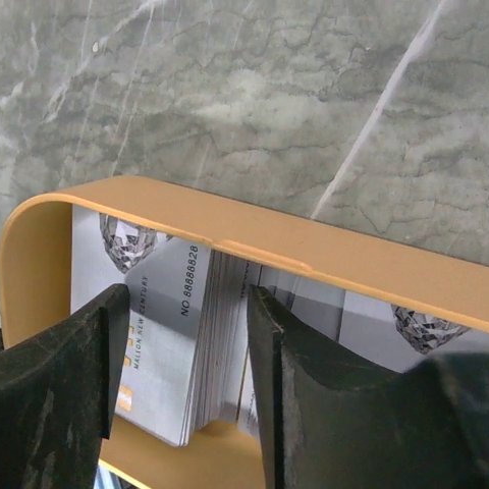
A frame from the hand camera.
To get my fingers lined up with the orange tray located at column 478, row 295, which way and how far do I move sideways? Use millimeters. 65 mm right
